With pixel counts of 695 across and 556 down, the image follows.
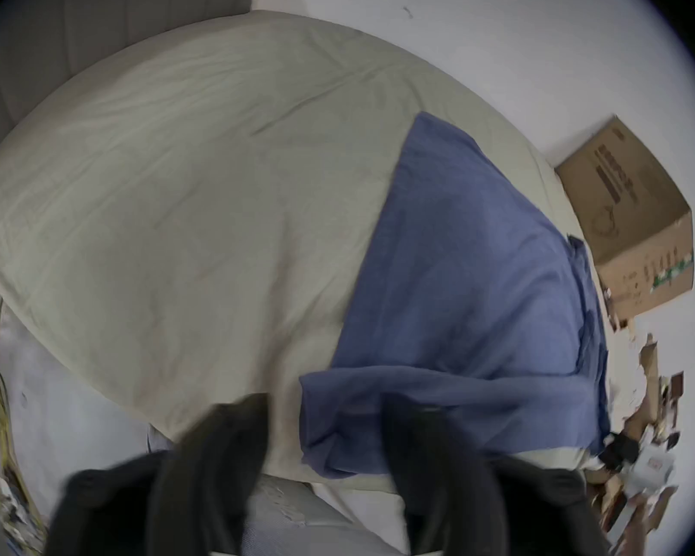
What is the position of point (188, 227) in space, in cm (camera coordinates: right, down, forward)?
(-10.3, -3.5, 13.6)

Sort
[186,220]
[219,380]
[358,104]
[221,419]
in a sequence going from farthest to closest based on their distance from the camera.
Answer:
[358,104] → [186,220] → [219,380] → [221,419]

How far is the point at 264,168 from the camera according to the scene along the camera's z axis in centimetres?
17.6

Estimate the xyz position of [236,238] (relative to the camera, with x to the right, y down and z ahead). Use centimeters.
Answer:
(-7.1, -2.6, 14.6)

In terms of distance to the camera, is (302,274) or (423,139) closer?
(302,274)

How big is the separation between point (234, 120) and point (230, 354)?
8.41 inches

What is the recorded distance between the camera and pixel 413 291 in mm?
185

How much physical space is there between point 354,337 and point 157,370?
12.1 centimetres

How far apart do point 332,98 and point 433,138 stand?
151mm

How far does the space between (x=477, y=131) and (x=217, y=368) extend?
60.2cm

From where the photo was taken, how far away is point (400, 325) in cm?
16.7

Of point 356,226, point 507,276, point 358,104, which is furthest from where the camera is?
point 358,104

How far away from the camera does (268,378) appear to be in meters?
0.123

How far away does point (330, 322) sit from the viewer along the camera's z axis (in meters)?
0.149

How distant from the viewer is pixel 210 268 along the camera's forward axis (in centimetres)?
13.2

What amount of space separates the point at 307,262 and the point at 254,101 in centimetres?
20.6

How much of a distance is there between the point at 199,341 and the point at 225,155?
14.8 centimetres

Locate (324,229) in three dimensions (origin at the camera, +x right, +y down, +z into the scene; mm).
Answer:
(-16, -35, 174)

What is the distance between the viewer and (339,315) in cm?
15.3

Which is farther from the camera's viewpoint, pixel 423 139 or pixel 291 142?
pixel 423 139

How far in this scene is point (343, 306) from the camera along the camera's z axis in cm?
15.7

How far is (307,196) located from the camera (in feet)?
0.590

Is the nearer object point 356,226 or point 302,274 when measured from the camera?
point 302,274
